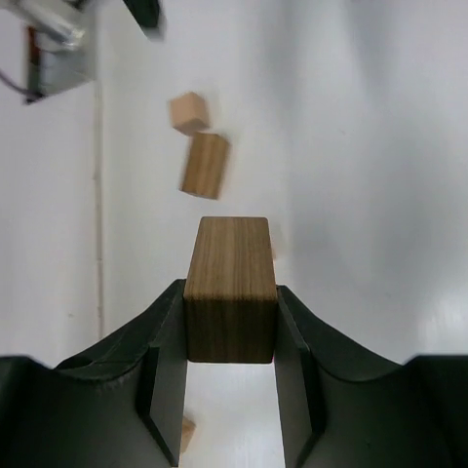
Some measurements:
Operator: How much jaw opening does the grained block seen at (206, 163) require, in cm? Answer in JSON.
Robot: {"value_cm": 3.7}
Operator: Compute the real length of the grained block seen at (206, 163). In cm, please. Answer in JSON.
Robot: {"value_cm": 6.1}
